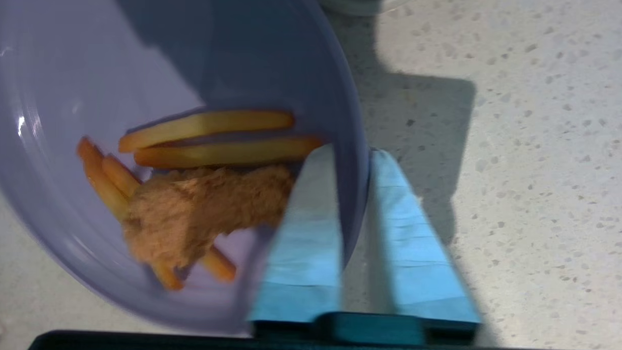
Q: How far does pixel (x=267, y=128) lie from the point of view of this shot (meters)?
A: 0.146 meters
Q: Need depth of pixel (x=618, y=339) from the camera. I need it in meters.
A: 0.170 meters
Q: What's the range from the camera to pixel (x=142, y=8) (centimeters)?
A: 14.4 centimeters
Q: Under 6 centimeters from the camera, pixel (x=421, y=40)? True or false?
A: False
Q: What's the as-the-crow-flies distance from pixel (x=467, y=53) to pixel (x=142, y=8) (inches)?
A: 5.6 inches
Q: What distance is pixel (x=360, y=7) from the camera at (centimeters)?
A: 13.7 centimeters
